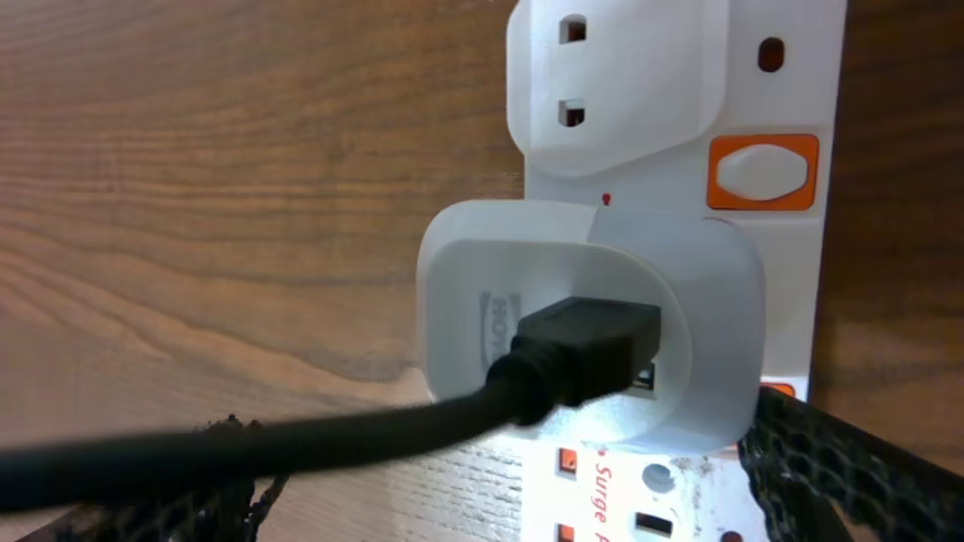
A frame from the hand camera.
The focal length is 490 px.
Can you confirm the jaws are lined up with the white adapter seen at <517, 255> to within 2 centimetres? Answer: no
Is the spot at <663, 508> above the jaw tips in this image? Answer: no
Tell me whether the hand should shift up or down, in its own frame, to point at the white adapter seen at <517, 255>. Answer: up
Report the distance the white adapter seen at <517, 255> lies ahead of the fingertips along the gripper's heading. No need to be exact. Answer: 0.01 metres
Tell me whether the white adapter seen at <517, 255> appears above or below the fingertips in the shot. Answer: above
